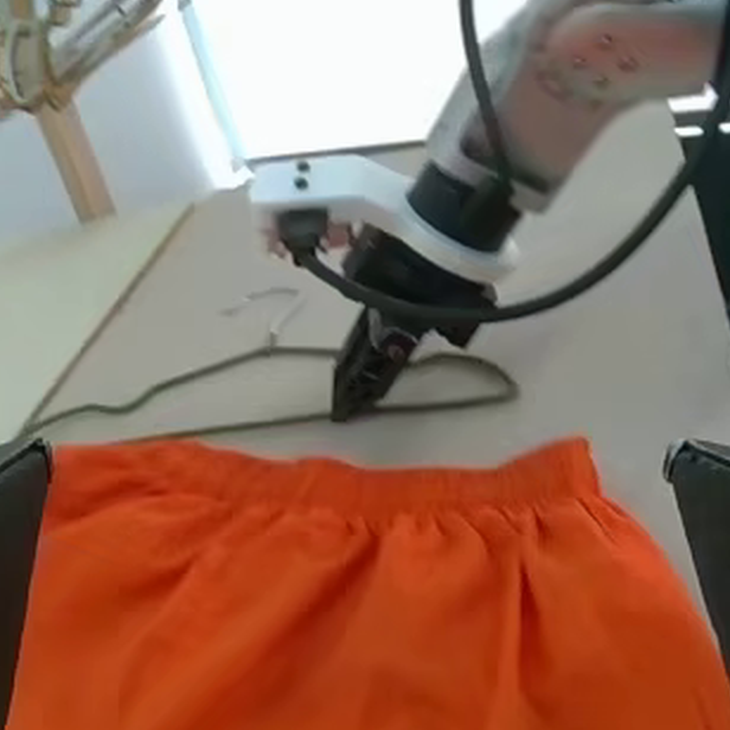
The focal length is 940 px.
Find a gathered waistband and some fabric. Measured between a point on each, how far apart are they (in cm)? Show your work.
Gathered waistband: pixel (558, 470), depth ≈ 35.7 cm
Fabric: pixel (335, 707), depth ≈ 30.4 cm
Difference in the image plane ≈ 11.6 cm
Depth difference = 35.7 − 30.4 = 5.3 cm
Distance = √(difference in the image plane² + depth difference²) = √(11.6² + 5.3²) = 12.8 cm
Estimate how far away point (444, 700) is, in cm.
29.0
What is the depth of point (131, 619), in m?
0.373
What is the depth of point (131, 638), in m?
0.363
